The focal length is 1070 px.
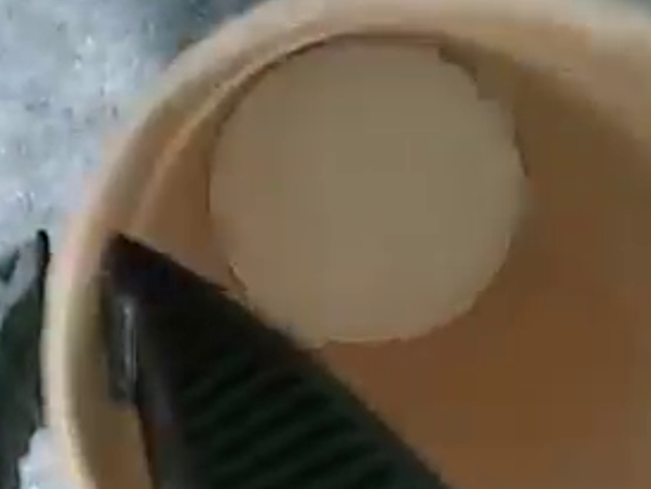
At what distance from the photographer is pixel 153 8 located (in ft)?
0.532

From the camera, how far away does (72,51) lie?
161 mm

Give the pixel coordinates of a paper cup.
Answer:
(363,187)

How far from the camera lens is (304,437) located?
9.8cm

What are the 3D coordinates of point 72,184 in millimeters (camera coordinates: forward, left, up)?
(174, 42, 10)

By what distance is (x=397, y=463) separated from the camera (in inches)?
3.75

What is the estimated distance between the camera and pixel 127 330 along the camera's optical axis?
11.7 centimetres

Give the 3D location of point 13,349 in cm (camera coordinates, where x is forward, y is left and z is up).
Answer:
(11.0, 3.2, -1.1)

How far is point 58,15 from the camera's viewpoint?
0.515ft

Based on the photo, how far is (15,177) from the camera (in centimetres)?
17.0

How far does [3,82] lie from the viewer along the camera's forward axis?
0.160 m
